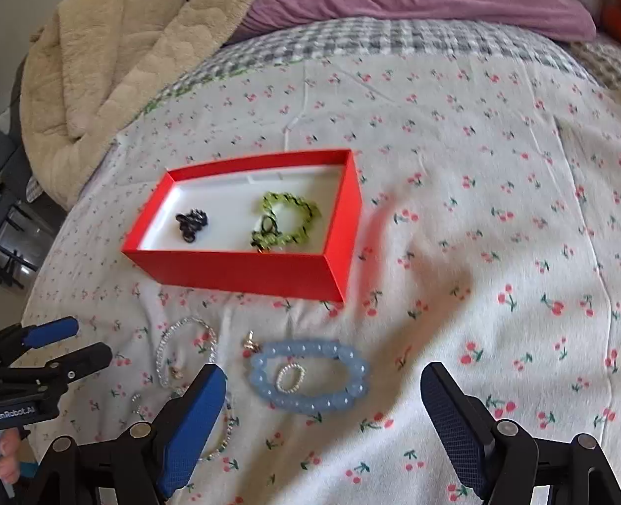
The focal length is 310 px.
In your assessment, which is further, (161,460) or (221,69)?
(221,69)

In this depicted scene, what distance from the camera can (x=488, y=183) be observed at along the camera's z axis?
21.9cm

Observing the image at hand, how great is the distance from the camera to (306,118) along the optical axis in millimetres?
319

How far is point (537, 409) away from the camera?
0.398 feet

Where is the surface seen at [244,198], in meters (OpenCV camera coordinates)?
(-0.052, -0.043, 0.236)

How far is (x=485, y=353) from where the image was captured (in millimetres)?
145

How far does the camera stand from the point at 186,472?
0.211ft

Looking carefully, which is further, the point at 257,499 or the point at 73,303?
the point at 73,303

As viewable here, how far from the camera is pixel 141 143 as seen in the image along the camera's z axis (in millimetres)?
457

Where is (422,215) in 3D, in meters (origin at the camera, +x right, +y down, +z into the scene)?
(0.083, -0.029, 0.219)

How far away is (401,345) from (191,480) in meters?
0.169

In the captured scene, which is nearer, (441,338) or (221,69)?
(441,338)

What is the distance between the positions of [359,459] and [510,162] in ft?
0.847

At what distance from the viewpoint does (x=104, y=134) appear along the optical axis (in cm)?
49.8

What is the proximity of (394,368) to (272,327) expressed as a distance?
0.289 feet

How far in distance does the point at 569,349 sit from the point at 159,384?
0.295m

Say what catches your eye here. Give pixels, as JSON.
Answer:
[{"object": "chunky pale-blue bead bracelet", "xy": [307, 376]}]

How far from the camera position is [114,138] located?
1.634ft
